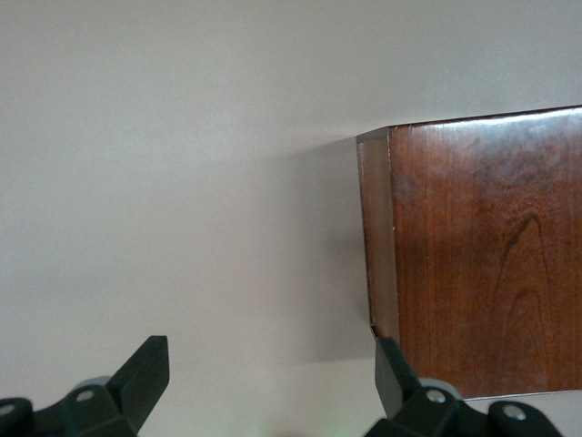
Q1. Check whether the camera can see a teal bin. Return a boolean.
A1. false

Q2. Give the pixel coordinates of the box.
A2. <481, 256>

